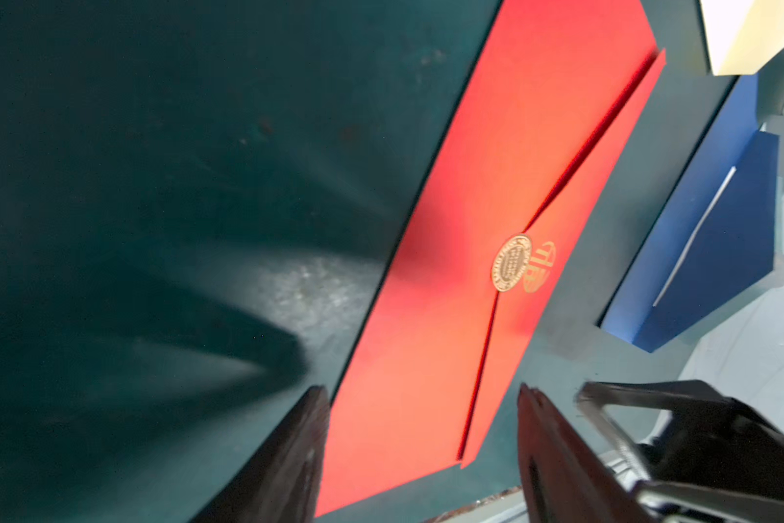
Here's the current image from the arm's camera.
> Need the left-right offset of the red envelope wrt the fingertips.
Right by 0.053 m.
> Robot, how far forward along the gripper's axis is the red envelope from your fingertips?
0.071 m.
